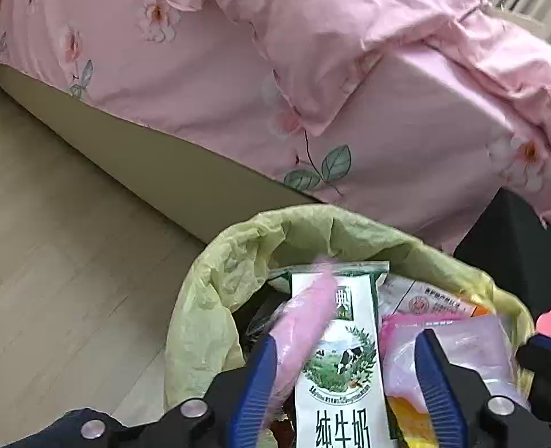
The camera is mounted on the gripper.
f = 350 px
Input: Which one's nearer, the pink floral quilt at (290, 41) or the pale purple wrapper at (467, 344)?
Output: The pale purple wrapper
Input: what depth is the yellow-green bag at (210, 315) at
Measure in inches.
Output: 6.3in
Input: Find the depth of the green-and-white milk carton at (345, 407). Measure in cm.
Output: 16.8cm
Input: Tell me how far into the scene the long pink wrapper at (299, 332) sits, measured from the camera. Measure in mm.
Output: 184mm
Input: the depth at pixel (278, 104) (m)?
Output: 0.495m
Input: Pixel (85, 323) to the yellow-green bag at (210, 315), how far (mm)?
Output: 593mm
